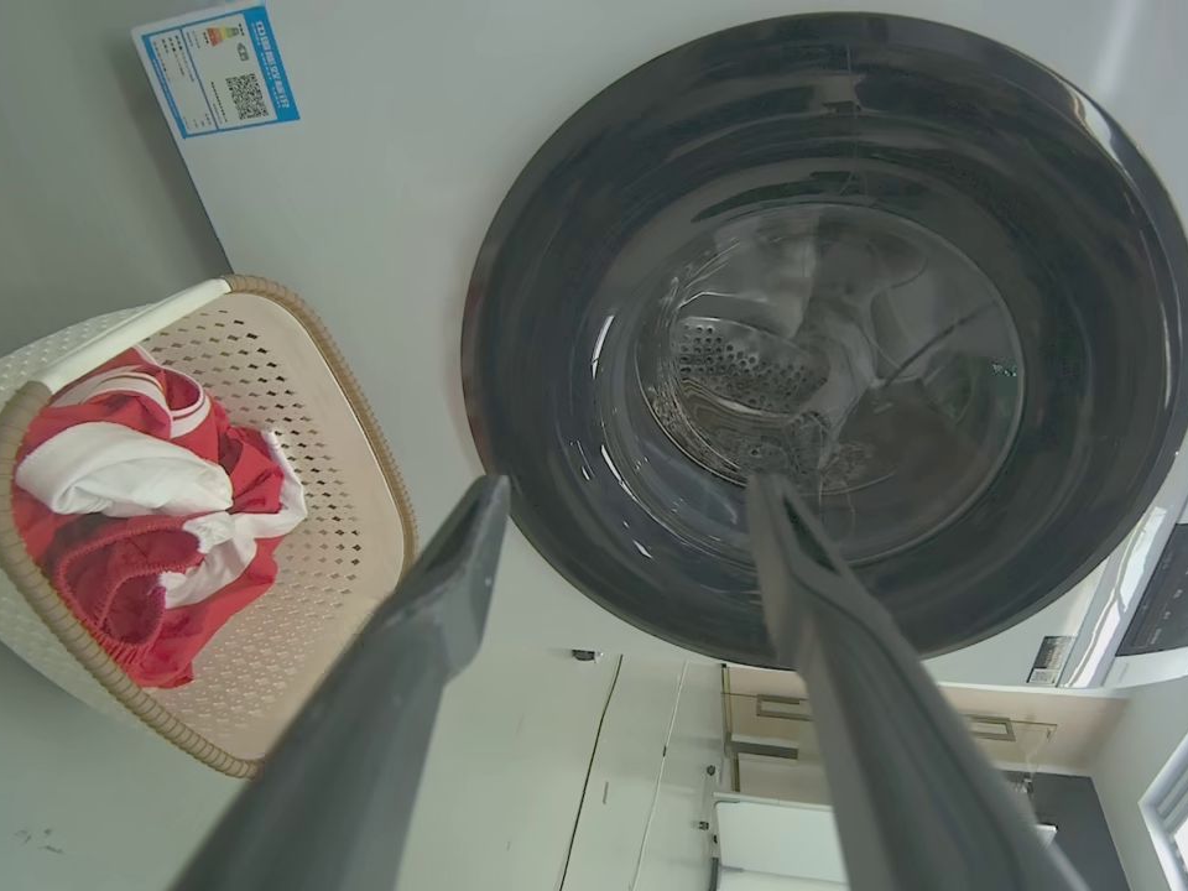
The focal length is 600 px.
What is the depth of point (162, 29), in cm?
40.4
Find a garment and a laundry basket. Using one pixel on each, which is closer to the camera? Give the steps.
Garment: at (156, 499), depth ≈ 35.9 cm
Laundry basket: at (233, 332), depth ≈ 40.6 cm
Comparison: 35.9 < 40.6
Closer: garment
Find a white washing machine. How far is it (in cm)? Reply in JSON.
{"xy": [365, 115], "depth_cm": 40.4}
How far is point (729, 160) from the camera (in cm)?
36.1
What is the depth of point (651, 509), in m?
0.540
